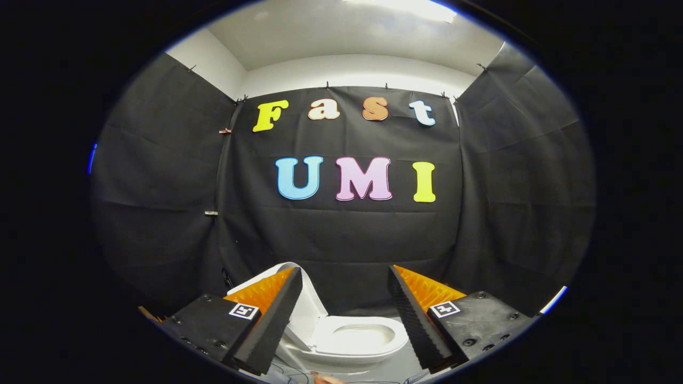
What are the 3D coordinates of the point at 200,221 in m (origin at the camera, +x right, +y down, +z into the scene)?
(-0.919, 0.159, 0.810)

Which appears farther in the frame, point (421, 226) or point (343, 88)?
point (343, 88)

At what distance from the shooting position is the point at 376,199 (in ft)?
3.427

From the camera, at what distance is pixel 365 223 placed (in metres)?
1.012

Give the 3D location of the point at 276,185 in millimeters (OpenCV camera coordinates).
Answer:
(-435, -95, 1034)

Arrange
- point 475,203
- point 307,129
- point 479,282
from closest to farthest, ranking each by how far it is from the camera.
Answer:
point 479,282 → point 475,203 → point 307,129

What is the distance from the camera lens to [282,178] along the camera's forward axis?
1.045m

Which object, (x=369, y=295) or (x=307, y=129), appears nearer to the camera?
(x=369, y=295)

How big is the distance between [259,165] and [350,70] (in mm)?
1462

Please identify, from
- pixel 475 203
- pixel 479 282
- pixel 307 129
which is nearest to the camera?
pixel 479 282

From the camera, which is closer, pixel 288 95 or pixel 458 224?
pixel 458 224

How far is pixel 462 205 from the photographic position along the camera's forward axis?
1.042 m

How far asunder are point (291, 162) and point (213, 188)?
23.78 inches

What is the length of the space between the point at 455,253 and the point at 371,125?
48.13 inches

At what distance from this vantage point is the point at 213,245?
0.876 meters

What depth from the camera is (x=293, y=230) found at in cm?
98.5

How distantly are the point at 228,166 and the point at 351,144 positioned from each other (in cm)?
90.6

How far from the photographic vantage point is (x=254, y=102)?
3.998ft

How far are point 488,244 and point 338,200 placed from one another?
39.25 inches

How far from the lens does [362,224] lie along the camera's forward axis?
1010 millimetres

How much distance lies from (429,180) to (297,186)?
86.5cm

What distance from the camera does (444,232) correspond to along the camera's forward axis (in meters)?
1.028

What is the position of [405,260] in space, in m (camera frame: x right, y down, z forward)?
(0.376, 0.441, 0.996)
